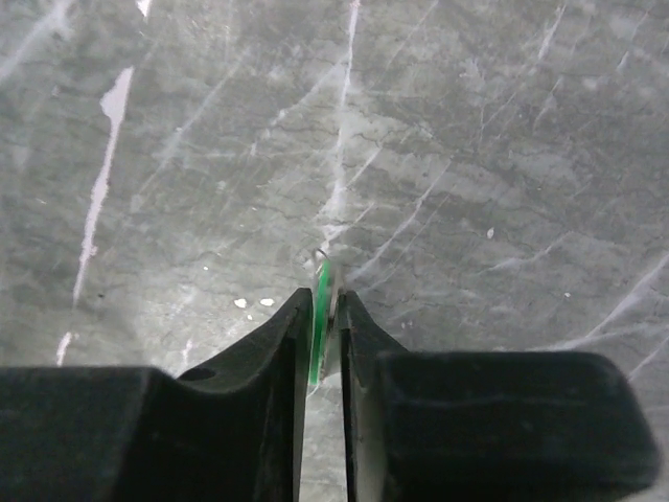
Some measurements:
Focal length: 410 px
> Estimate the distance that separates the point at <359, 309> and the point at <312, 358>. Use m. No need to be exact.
roughly 0.05 metres
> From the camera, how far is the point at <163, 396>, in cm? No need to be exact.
roughly 3 centimetres
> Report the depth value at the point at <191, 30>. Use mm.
roughly 149 millimetres
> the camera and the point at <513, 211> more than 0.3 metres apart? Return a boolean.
false
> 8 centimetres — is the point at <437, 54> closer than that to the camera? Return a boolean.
false
